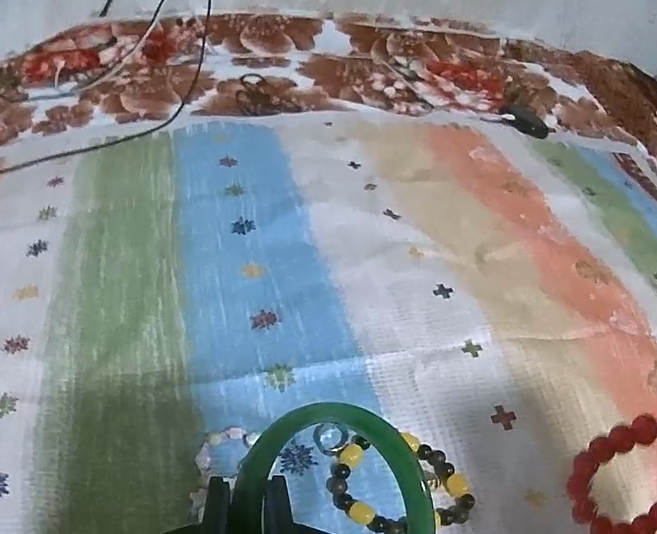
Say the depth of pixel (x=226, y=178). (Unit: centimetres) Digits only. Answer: 49.7
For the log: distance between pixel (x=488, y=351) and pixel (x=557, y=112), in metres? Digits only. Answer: 0.652
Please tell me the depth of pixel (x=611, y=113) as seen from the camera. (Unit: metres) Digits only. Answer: 0.858
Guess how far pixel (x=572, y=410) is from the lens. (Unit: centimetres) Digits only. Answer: 31.7
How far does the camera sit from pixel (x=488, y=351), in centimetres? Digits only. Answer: 34.9
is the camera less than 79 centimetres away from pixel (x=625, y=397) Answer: Yes.
